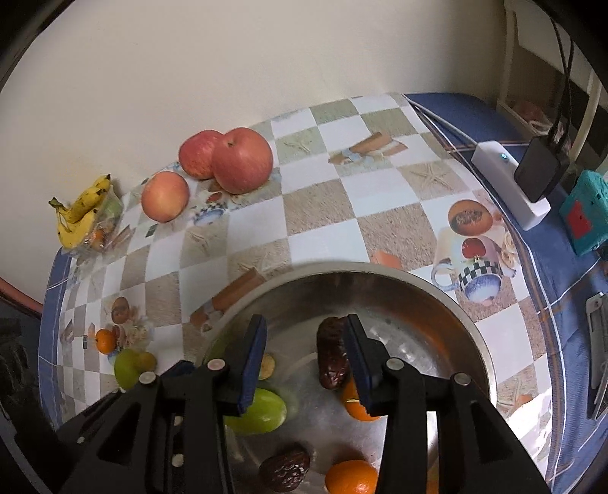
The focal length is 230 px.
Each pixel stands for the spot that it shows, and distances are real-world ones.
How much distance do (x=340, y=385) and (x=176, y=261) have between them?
0.750 ft

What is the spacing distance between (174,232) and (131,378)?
19.8cm

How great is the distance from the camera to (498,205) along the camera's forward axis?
0.599 feet

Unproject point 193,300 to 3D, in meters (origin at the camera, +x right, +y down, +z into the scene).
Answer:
(-0.118, 0.042, 0.230)

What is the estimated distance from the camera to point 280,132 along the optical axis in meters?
0.320

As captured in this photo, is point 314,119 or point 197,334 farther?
point 314,119

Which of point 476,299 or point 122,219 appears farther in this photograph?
point 122,219

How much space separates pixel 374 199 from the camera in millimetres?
219

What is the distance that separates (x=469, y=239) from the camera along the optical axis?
7.00 inches

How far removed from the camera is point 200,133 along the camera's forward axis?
0.920 feet

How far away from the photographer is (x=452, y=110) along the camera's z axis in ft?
0.890

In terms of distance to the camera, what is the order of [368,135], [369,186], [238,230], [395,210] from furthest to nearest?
[368,135] > [238,230] > [369,186] > [395,210]

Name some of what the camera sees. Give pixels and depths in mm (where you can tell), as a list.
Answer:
- steel bowl (380, 267): 166 mm
- teal box (585, 213)
- green fruit (258, 412): 142 mm
- dark date (333, 354): 155 mm
- white power strip (509, 182)

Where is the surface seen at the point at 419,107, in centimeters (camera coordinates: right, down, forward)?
(18.6, -24.6, 27.7)

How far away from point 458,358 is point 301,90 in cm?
41.4

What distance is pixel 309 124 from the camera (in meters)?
0.309

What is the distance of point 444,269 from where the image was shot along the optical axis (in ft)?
0.585

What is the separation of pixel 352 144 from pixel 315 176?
79mm
